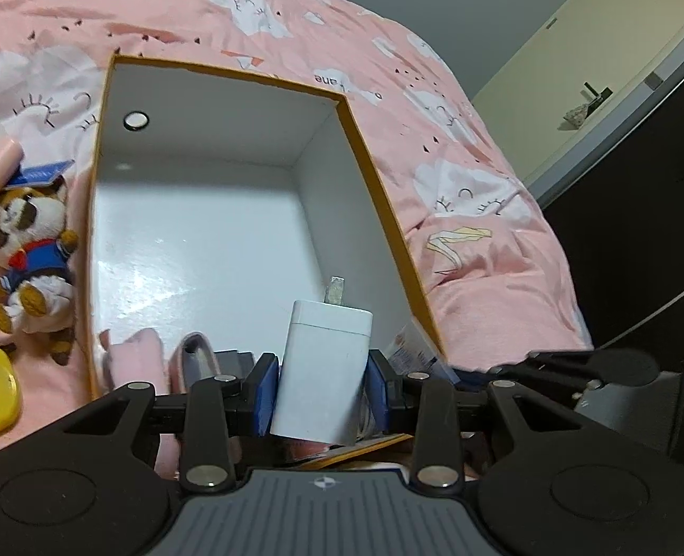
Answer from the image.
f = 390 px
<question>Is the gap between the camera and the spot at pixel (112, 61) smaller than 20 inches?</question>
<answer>yes</answer>
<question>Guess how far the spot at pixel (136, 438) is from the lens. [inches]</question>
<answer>approximately 2.8 inches</answer>
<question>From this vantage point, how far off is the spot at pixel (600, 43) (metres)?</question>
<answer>approximately 1.664 metres</answer>
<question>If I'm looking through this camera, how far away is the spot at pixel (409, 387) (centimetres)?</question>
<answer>approximately 11.2 centimetres</answer>
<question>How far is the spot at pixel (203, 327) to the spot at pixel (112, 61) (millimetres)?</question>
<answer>approximately 227 millimetres</answer>
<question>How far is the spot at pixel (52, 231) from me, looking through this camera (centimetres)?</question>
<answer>approximately 22.3 centimetres</answer>
